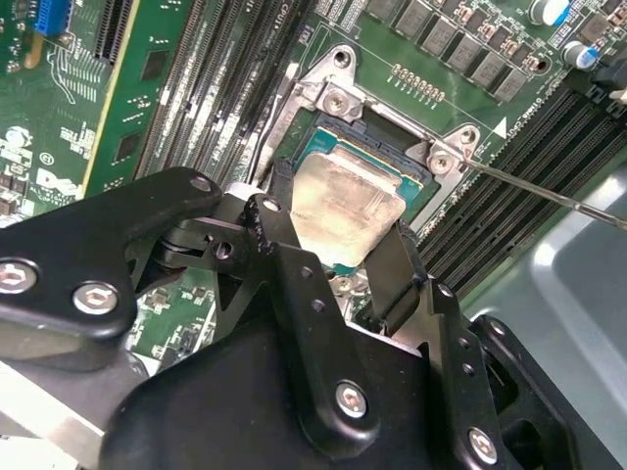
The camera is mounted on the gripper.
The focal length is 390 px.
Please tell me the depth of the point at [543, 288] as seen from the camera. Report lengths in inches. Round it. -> The depth is 7 in.
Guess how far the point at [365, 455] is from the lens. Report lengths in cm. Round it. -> I'd estimate 6 cm.
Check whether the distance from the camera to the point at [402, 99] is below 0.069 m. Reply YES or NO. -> NO
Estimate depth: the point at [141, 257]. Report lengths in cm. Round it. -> Maybe 9 cm.
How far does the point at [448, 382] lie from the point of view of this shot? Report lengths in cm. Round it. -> 8 cm or so.
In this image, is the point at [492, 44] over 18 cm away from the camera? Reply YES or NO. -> NO
